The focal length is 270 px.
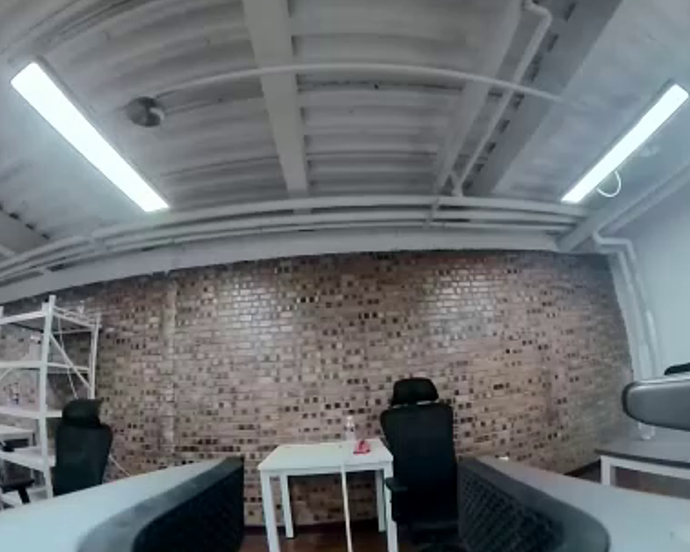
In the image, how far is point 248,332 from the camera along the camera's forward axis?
7.079 feet

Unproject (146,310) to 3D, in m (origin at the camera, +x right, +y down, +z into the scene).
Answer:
(-1.828, 0.251, 2.211)

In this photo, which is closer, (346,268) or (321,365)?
(321,365)

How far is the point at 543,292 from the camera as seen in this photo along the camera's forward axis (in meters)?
2.363

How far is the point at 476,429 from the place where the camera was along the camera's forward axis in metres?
1.856

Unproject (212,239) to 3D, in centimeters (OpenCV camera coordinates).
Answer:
(-124.6, -37.3, 249.1)

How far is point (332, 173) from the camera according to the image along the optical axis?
232.1 cm

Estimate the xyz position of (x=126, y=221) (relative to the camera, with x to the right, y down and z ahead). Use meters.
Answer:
(-1.955, -0.570, 2.147)

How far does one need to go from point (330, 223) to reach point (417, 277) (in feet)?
2.898

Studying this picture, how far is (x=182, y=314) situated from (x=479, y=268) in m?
2.720

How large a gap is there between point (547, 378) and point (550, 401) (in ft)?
0.727

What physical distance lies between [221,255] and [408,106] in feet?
6.349

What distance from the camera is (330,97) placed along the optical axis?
1694mm

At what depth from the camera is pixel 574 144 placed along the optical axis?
1910 millimetres

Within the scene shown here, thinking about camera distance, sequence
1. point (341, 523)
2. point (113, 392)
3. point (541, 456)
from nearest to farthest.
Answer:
point (341, 523), point (541, 456), point (113, 392)

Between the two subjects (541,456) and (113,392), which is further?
(113,392)

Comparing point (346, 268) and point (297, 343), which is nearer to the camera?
point (297, 343)

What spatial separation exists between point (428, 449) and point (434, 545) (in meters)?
0.598

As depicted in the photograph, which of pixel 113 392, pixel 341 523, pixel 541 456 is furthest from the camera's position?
pixel 113 392

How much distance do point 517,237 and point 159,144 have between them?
3259mm

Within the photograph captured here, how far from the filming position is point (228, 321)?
2.190 metres

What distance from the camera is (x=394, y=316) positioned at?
7.341 ft

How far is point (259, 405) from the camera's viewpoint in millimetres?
1927
